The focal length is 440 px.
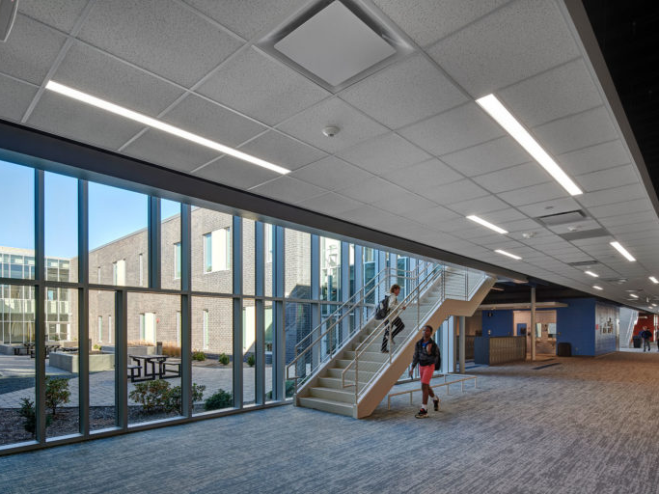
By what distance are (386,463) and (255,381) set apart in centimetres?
390

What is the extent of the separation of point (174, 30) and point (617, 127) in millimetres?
3365

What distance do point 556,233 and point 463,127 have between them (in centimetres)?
465

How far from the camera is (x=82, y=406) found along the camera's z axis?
20.3 ft

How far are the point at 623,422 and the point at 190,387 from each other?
23.3 ft

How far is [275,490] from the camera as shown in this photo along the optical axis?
4.33 metres

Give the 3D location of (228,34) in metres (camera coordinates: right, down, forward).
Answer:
(-0.59, -1.23, 2.58)

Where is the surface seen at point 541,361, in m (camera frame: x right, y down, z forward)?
(8.99, 4.84, 18.41)

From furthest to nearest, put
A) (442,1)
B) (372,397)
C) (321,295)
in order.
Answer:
(321,295)
(372,397)
(442,1)

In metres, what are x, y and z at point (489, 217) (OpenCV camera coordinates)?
(2.39, -0.44, 6.50)

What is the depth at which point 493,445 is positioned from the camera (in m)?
5.76

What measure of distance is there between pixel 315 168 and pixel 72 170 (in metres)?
2.36

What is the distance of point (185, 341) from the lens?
740 cm

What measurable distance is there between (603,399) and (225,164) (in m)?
9.07

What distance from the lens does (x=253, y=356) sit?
8.55 meters

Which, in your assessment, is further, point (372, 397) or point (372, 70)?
point (372, 397)

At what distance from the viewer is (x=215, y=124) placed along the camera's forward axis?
12.1 ft

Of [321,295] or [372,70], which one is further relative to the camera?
[321,295]

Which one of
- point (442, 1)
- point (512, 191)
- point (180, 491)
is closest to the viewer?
point (442, 1)

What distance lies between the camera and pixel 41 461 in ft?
17.4

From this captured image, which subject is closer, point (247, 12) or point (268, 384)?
point (247, 12)

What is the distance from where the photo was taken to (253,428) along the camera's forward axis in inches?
267

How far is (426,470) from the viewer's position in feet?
15.9
